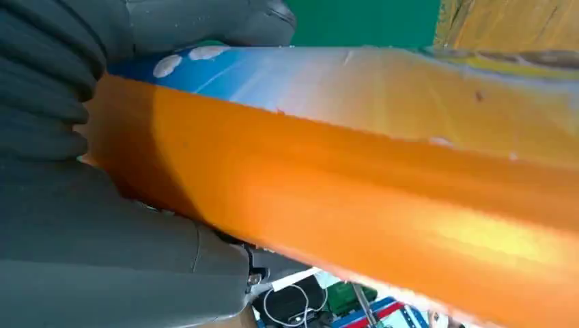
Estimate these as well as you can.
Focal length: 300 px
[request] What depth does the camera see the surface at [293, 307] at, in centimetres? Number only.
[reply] 80.0
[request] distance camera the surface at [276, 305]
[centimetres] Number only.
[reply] 79.5
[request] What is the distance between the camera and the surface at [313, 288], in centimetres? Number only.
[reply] 82.3
